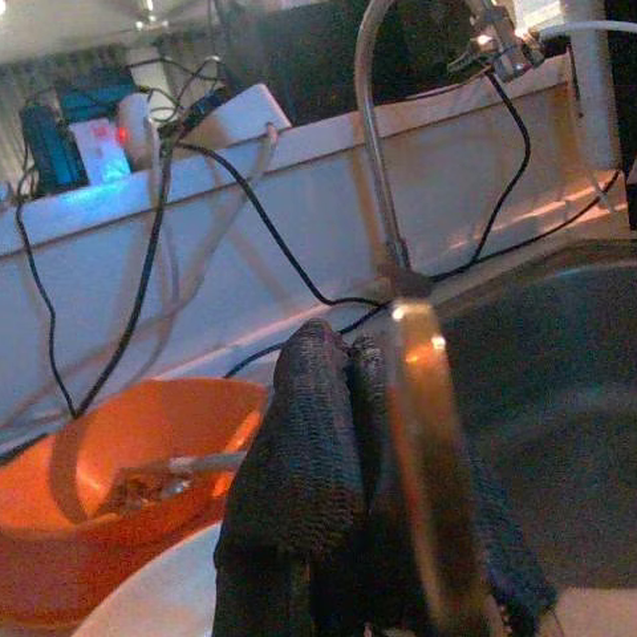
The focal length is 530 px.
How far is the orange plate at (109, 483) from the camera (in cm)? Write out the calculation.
Real size ~ 18.0 cm
Edges: (20, 538), (264, 390)
Size in the image = sqrt((264 - 20)**2 + (538 - 390)**2) = 285 px
Depth = focal length * real size / size in the image = 530 * 18.0 / 285 = 33.5 cm
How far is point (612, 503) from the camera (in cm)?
51.4
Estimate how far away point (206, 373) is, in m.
0.563
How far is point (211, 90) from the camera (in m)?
0.533
